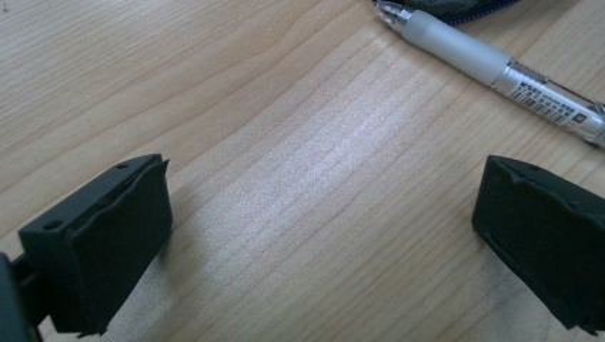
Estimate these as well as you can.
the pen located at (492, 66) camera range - 0.112 meters
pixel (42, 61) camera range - 0.121 meters
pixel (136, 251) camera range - 0.071 meters
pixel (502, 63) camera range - 0.111 meters
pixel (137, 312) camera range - 0.088 meters
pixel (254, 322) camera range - 0.087 meters
